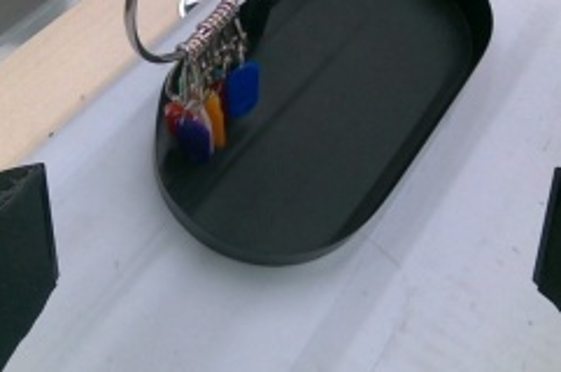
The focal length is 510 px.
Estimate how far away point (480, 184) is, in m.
0.337
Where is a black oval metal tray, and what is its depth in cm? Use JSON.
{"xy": [368, 49], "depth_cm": 37.8}
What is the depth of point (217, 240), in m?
0.282
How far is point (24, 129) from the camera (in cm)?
33.9
